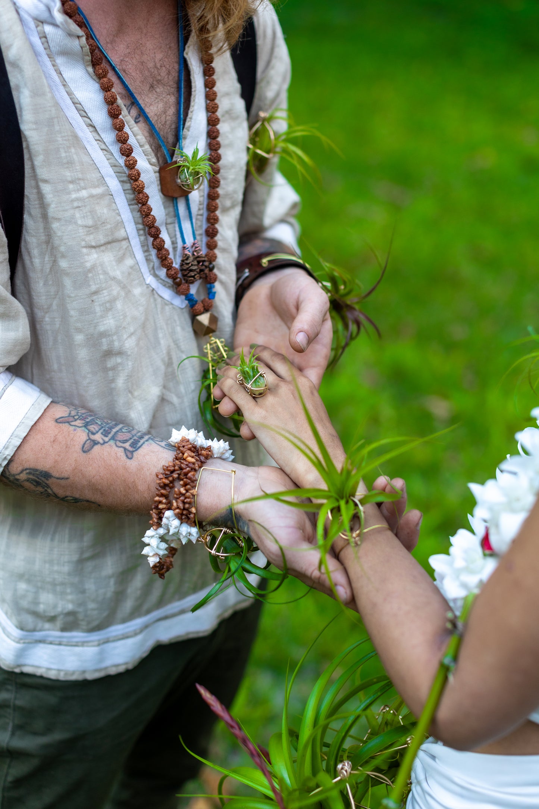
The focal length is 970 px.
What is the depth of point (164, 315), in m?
0.724
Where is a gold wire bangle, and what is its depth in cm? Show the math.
Position in the image: (223, 530)
Edges: (216, 467), (217, 558)
Apparent size = sqrt((217 - 216)**2 + (558 - 467)**2) = 91 px
Real size ~ 6.2 cm
Distance from the camera = focal length * real size / apparent size = 970 * 6.2 / 91 = 66.1 cm
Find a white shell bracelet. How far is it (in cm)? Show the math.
Position in the image: (169, 520)
Edges: (153, 565), (203, 433)
Apparent size = sqrt((203 - 153)**2 + (565 - 433)**2) = 141 px
Real size ~ 9.7 cm
Distance from the camera = focal length * real size / apparent size = 970 * 9.7 / 141 = 66.7 cm
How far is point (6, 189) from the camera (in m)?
0.622
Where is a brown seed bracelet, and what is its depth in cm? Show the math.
Position in the image: (182, 493)
Edges: (157, 575), (188, 439)
Apparent size = sqrt((188 - 157)**2 + (575 - 439)**2) = 139 px
Real size ~ 9.4 cm
Distance from the camera = focal length * real size / apparent size = 970 * 9.4 / 139 = 65.6 cm
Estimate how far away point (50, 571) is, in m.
0.726
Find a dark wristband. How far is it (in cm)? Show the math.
Position in the image: (265, 267)
Edges: (236, 277), (299, 256)
Apparent size = sqrt((299 - 236)**2 + (277 - 256)**2) = 66 px
Real size ~ 5.6 cm
Distance from the camera = focal length * real size / apparent size = 970 * 5.6 / 66 = 82.3 cm
